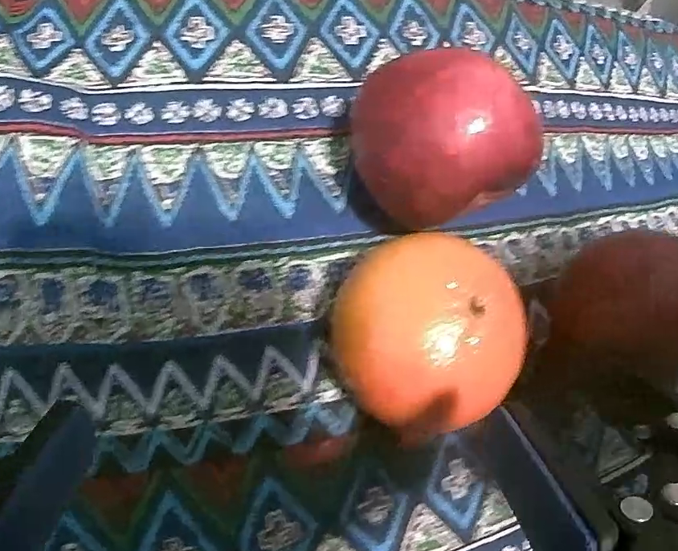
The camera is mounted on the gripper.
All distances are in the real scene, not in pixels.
Query: Checking: how far is the spot at pixel (36,329) from the spot at pixel (633,406)?
Result: 18.6 cm
Query: What's the camera depth reading for the spot at pixel (633,406)?
Result: 12.7 cm
Query: From where this photo was taken, how far away is the spot at pixel (202,495)?
Result: 14.4 cm
Query: Tell me the distance from the camera to the spot at pixel (515,443).
Result: 9.6 cm
Query: Work out how far the spot at pixel (36,329) is from the camera's viewpoint.
Result: 13.4 cm
Query: Say the depth of the spot at pixel (252,424).
Result: 16.0 cm
Query: How far are the spot at pixel (515,443) and the spot at pixel (252,424) from each other?
Result: 9.4 cm
